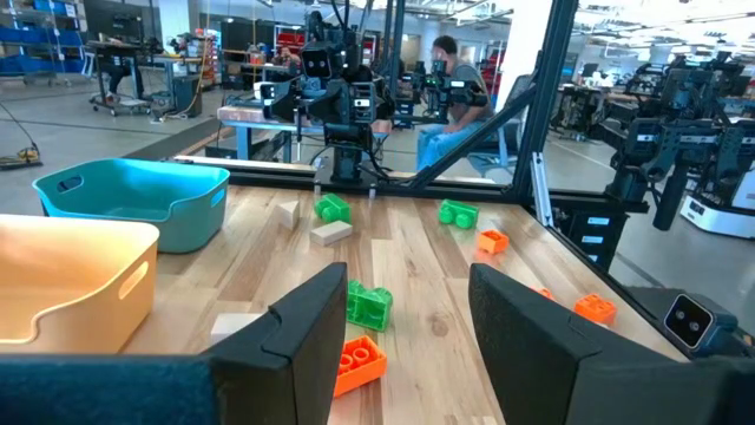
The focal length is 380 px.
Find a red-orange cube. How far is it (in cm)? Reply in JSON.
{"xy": [493, 241], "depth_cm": 55.6}
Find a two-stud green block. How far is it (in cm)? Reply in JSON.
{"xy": [332, 207], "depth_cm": 61.1}
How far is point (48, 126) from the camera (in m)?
3.71
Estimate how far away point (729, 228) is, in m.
3.02
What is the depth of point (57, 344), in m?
0.26
